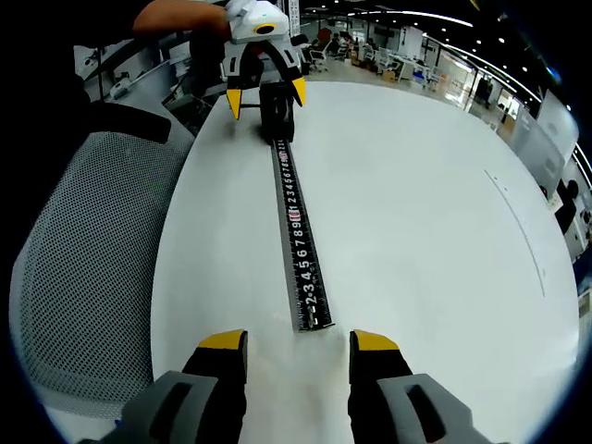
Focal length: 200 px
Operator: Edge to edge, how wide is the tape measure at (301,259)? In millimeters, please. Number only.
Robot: 27
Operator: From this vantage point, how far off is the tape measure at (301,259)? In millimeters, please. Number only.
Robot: 164
